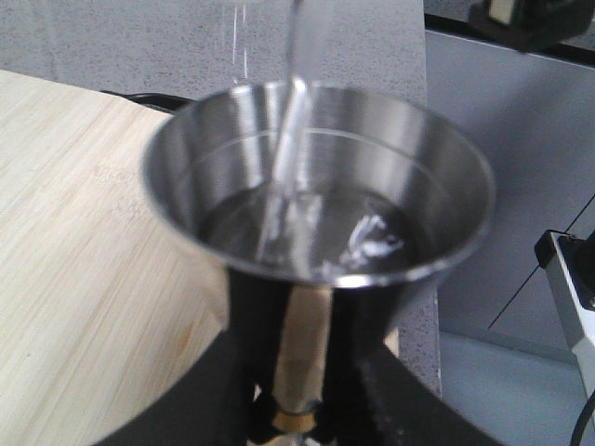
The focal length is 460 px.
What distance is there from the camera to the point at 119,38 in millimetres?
385

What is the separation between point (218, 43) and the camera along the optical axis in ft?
1.336

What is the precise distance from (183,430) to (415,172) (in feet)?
0.188

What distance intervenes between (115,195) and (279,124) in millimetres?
159

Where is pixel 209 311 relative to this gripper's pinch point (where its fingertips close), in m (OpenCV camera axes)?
(-0.036, 0.011, 0.071)

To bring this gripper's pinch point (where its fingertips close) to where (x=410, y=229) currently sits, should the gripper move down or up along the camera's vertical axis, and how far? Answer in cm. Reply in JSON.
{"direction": "up", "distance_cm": 2.8}

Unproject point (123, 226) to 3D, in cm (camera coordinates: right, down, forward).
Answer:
(-8.1, 1.0, 21.3)

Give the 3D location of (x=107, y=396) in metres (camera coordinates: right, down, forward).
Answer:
(-0.065, 0.065, 0.157)

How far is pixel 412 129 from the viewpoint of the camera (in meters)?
0.083

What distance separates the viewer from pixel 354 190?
9.8 centimetres

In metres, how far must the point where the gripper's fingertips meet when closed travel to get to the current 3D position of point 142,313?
0.090

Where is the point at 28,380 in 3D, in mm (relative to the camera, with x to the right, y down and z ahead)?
(-92, 60, 157)

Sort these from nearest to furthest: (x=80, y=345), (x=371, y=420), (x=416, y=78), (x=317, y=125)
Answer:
(x=371, y=420) → (x=317, y=125) → (x=80, y=345) → (x=416, y=78)

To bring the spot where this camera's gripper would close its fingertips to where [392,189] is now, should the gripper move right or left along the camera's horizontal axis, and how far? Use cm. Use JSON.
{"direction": "right", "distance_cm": 1.9}

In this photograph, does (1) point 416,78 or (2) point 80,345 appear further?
(1) point 416,78

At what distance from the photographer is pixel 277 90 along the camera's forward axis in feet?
0.293

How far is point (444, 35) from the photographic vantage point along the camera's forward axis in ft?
2.257

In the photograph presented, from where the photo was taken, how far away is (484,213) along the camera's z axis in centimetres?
6.6

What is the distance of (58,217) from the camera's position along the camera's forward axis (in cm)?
21.0

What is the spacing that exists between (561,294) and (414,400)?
0.382 metres

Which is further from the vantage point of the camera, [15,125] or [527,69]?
[527,69]

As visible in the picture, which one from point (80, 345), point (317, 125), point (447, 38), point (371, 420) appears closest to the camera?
point (371, 420)

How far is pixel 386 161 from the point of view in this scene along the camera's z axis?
0.295 ft

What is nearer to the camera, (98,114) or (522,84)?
(98,114)

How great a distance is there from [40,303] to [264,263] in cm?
12.5

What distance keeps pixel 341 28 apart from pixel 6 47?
303mm

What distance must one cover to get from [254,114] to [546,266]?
0.418m
